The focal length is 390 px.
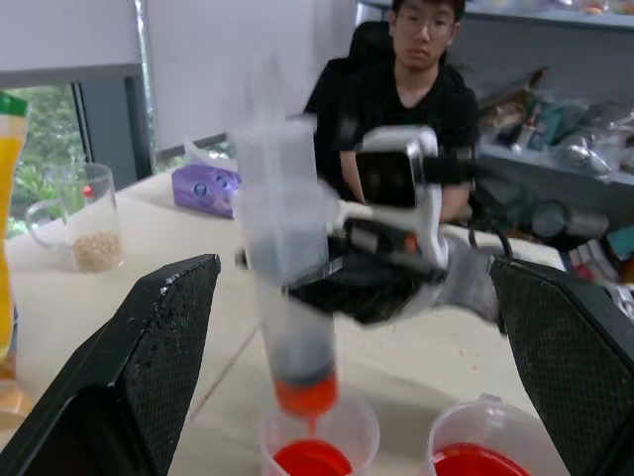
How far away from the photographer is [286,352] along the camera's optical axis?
0.210 metres

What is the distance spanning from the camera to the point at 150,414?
64 mm

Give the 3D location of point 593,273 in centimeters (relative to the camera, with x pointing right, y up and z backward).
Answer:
(95.9, -11.0, -133.4)

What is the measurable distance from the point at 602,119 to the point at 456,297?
143.1 cm

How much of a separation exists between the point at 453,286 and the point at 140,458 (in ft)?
0.882

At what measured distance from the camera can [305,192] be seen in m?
0.175

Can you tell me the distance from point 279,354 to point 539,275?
15.8 centimetres

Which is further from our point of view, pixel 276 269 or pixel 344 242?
pixel 344 242

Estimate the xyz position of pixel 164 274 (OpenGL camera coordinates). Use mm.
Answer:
(-31, -7, -80)

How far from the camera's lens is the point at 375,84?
1098 mm

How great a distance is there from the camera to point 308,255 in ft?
0.602

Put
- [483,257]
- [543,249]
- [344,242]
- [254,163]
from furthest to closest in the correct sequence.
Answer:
[543,249] > [483,257] > [344,242] > [254,163]

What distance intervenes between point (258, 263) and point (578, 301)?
13.4 centimetres

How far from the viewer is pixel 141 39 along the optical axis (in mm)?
919

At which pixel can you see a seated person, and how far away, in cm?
[417, 89], 106.8 cm

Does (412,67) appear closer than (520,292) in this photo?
No

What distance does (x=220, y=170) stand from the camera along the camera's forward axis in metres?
0.650

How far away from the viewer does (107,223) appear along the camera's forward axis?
48.9 cm
